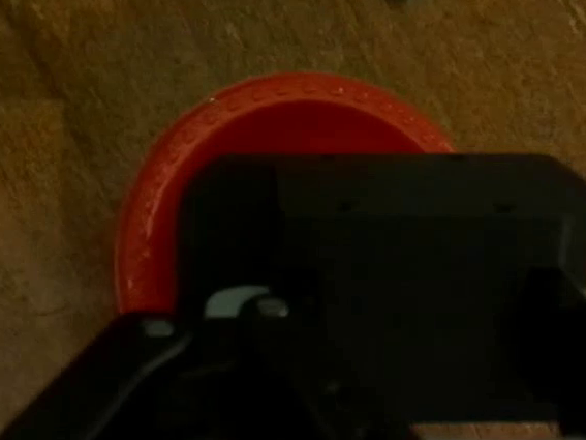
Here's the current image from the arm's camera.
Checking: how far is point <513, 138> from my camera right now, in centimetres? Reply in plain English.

The camera sees point <513, 138> at a depth of 37.2 centimetres.

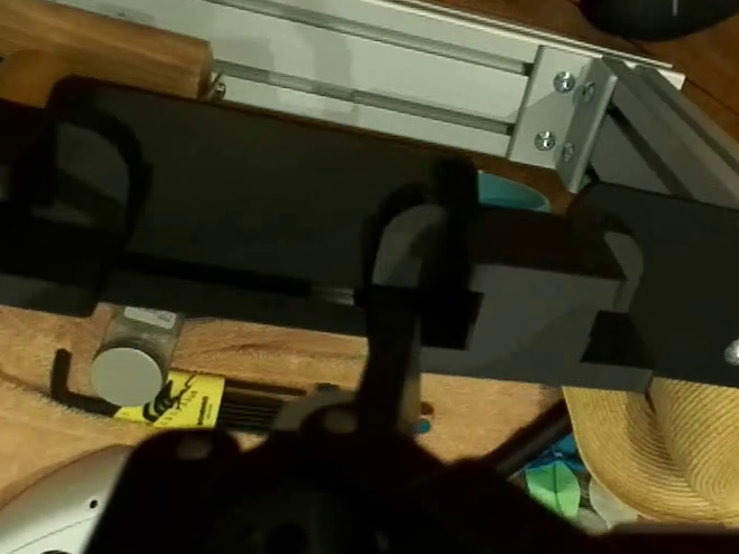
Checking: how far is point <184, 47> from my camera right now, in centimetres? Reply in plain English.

The camera sees point <184, 47> at a depth of 36.4 centimetres.

